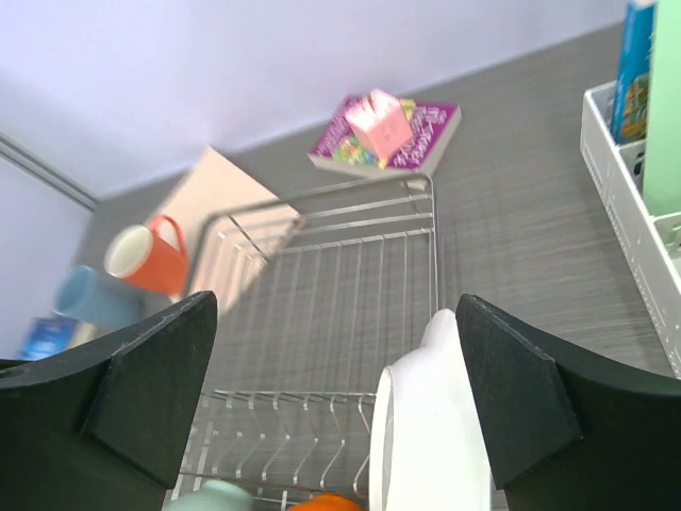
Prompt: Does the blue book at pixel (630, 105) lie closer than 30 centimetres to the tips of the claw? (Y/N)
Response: N

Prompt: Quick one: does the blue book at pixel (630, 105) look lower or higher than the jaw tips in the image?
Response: higher

